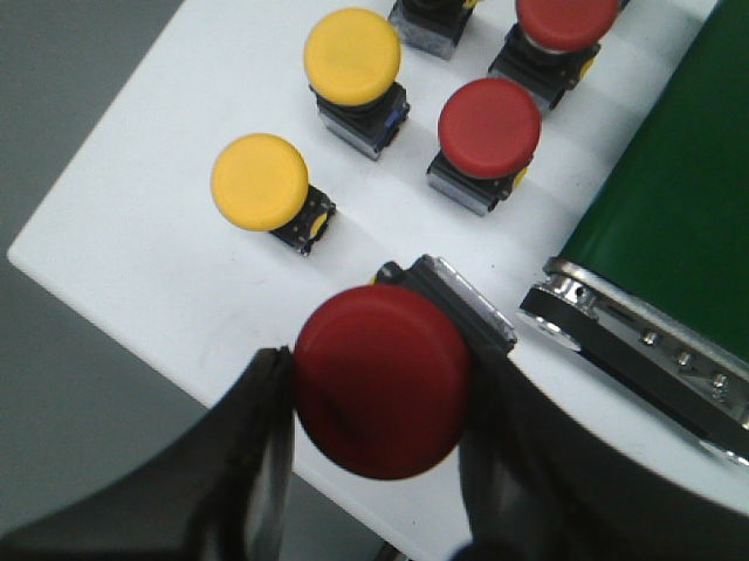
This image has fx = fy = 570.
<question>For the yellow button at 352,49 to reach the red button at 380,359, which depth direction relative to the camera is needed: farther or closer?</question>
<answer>closer</answer>
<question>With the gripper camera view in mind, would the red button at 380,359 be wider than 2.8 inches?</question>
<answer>no</answer>
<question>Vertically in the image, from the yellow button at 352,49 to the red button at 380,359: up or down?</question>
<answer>down</answer>
